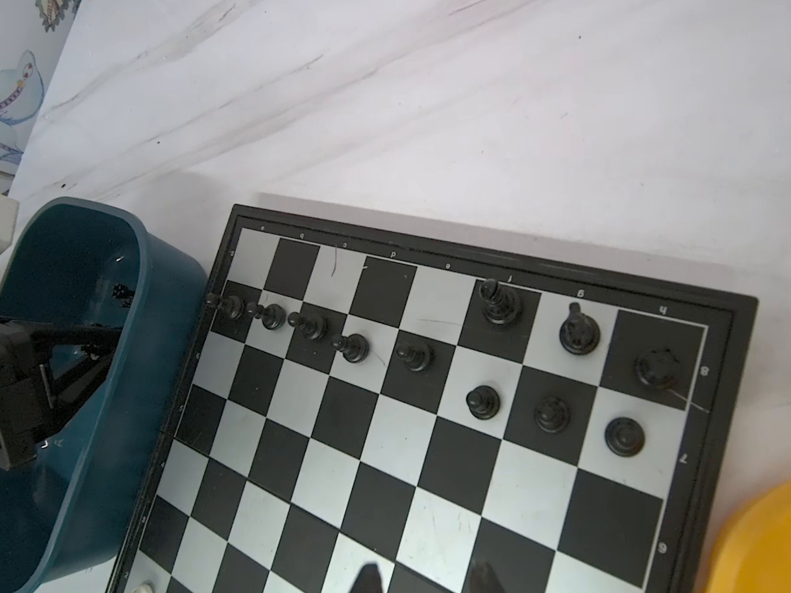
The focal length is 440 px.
Question: Seen through the back of a slide of this image, which side holds the black chessmen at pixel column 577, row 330, left or right?
Answer: left

Question: Would the black chessmen survive a crop that discards the left half of the image?
Answer: yes

